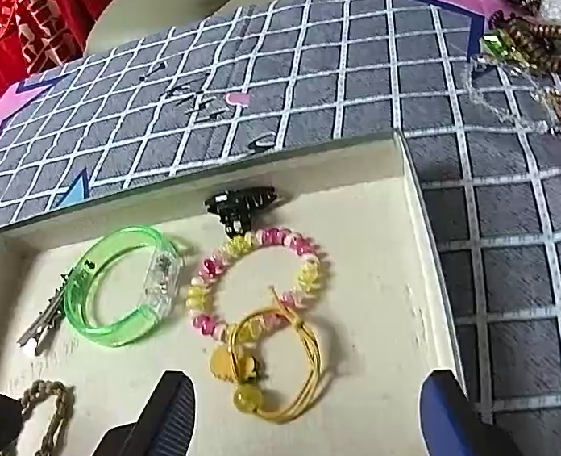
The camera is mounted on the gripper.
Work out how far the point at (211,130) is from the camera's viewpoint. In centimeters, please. The depth is 36.6 centimeters.
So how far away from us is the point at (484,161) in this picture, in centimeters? The camera is 27.0 centimeters from the point at (484,161).
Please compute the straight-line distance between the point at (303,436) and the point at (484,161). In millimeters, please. Somewhere around 182 millimeters.
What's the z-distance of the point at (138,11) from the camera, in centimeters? I'd estimate 75.8 centimeters.
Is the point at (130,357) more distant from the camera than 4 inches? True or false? True
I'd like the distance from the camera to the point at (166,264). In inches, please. It's roughly 10.8 inches from the lens.
